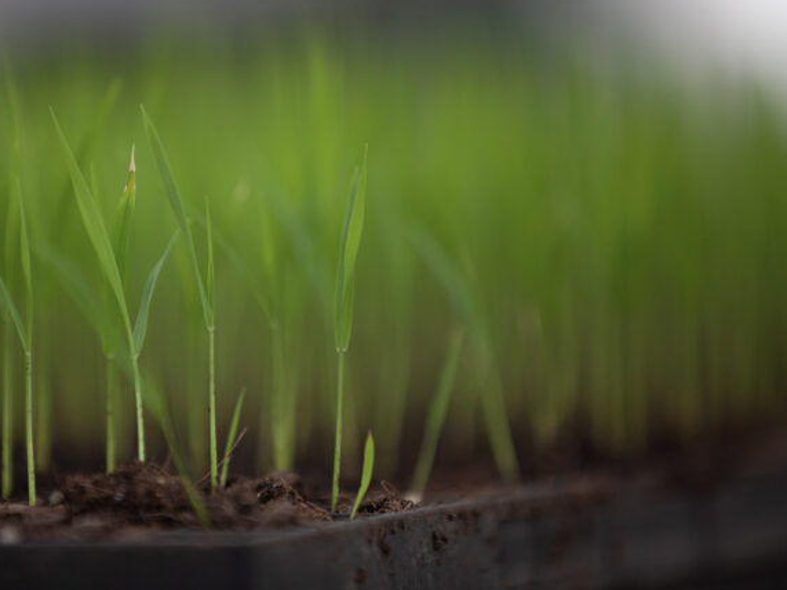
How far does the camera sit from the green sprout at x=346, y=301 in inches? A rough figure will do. 15 inches
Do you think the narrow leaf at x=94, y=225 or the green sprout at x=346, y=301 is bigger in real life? the green sprout
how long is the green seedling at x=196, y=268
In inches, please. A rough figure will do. 4 inches
